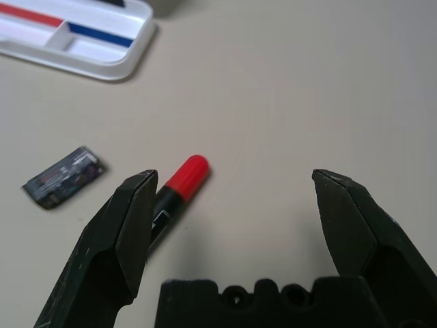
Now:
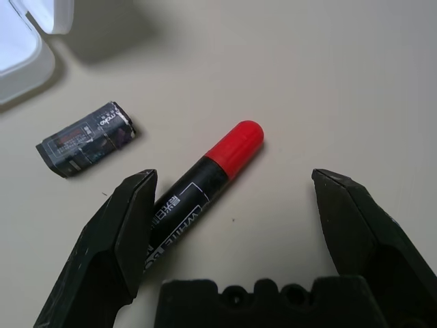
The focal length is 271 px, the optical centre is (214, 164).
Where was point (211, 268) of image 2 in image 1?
[170, 267]
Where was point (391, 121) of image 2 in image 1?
[301, 141]
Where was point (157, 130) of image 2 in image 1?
[120, 165]
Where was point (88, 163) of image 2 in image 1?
[65, 196]
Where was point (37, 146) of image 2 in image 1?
[23, 186]
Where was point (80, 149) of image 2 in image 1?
[59, 185]
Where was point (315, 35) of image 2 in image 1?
[240, 81]
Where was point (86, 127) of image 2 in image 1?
[62, 167]
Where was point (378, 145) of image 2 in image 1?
[293, 160]
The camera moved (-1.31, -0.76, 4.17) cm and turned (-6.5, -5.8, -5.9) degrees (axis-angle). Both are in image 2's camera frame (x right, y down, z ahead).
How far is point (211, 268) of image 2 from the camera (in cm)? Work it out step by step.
Match in image 1: (170, 267)
Lens distortion: small
With the camera's turn undone = (170, 267) rotated by (6.5, 5.8, 5.9) degrees = (191, 229)
Shift in y = 229 - 268 = -39 px
Pixels from centre = 229 - 164 = 65 px
Depth = (focal length · move down - pixels from centre · move ahead) / shift = (271 · (-0.76) - 65 · 4.17) / (-39) = (-205.96 - 271.05) / (-39) = -477.01 / (-39) = 12.2 cm
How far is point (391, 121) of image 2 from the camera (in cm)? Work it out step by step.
Match in image 1: (301, 141)
Lens distortion: small
With the camera's turn undone = (301, 141) rotated by (6.5, 5.8, 5.9) degrees = (338, 119)
Shift in x = 338 - 391 = -53 px
Pixels from centre = 338 - 214 = 124 px
Depth = (focal length · move right - pixels from centre · move ahead) / shift = (271 · (-1.31) - 124 · 4.17) / (-53) = (-355.01 - 517.08) / (-53) = -872.09 / (-53) = 16.5 cm
